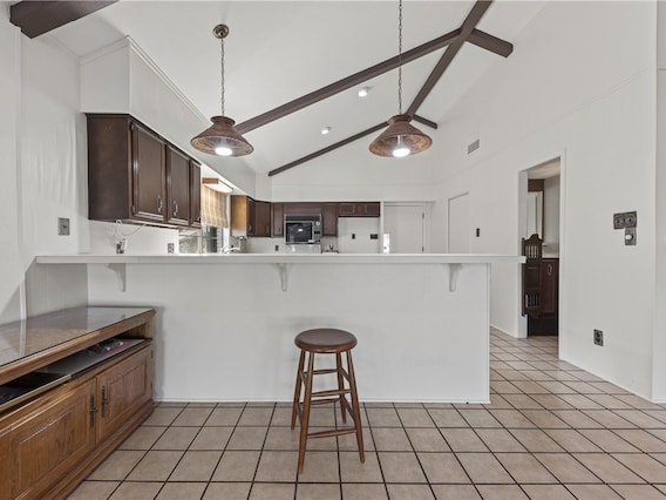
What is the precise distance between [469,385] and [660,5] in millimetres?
2968

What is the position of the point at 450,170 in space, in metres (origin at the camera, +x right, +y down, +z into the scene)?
(2.07, -1.40, 5.56)

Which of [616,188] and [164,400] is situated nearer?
[164,400]

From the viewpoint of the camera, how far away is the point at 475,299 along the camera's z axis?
7.39ft

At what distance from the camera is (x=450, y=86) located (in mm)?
4743

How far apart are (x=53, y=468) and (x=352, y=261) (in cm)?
169

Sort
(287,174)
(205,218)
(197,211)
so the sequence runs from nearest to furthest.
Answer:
(197,211) → (205,218) → (287,174)

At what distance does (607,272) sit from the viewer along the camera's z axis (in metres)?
2.64

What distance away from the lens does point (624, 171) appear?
249 cm

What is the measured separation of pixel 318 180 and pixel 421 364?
15.7 feet

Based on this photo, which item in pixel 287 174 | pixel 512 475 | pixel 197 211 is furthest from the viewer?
pixel 287 174

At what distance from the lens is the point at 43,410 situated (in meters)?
1.20

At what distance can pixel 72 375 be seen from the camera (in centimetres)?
139

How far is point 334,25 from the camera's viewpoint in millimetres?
2538

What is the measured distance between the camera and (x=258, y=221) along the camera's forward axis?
598 centimetres

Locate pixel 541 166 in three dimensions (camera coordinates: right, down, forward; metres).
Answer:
(2.23, -0.91, 3.43)

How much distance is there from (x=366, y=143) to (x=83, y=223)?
5.28 meters

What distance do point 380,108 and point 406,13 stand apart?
7.35ft

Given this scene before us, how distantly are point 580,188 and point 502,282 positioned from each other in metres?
1.49

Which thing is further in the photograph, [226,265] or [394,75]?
[394,75]

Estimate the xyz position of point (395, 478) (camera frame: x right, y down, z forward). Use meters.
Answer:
(0.30, 1.10, 1.50)

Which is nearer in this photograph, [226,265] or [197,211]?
[226,265]

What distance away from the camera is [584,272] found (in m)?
2.87
